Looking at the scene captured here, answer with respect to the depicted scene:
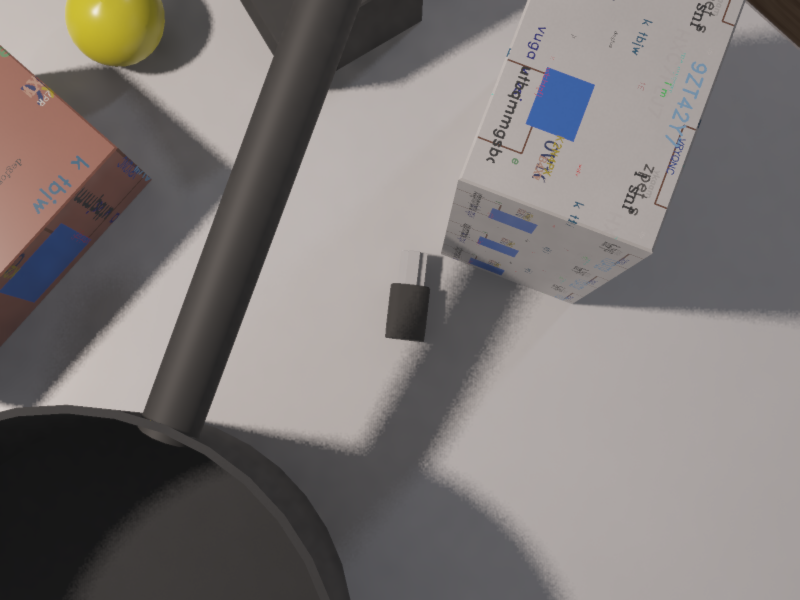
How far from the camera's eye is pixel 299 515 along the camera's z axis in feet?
1.43

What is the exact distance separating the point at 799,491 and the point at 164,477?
11.01 inches

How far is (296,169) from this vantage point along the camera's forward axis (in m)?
0.40

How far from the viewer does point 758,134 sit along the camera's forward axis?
0.52 m

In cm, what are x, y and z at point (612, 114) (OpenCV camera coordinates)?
(6.5, -5.7, 35.1)

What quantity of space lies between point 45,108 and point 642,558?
316 millimetres

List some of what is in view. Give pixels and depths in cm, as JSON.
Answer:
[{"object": "plug", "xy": [408, 299], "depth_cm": 50.4}]

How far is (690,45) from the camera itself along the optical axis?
1.159 ft

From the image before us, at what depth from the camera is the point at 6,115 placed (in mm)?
460

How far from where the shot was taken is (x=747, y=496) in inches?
20.00

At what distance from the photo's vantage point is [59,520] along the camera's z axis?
50.4 cm

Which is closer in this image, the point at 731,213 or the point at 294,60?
the point at 294,60

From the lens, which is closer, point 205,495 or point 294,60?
point 294,60

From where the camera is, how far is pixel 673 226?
520mm

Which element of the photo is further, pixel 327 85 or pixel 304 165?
pixel 304 165

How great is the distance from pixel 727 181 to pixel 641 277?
0.194 feet

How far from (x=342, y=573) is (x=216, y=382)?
13.1 centimetres

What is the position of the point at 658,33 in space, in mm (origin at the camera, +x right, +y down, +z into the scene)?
(79, -82, 354)
